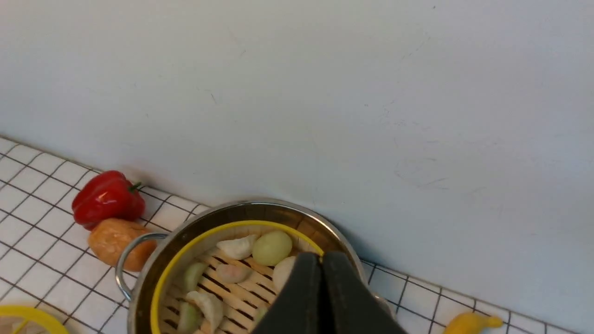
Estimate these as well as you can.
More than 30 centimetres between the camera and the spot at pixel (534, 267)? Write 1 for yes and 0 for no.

1

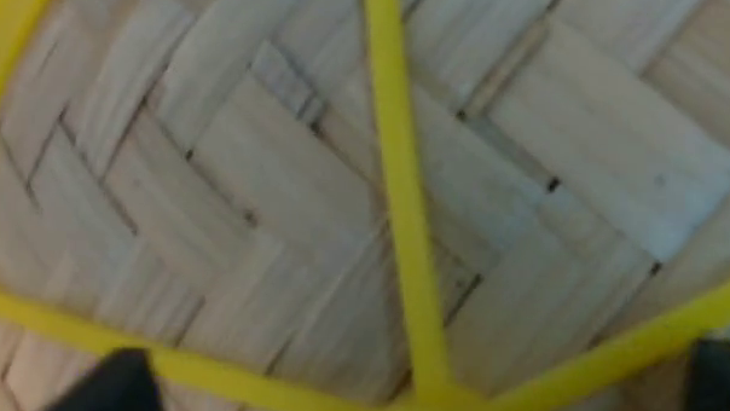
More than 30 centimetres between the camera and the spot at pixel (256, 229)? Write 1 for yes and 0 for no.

0

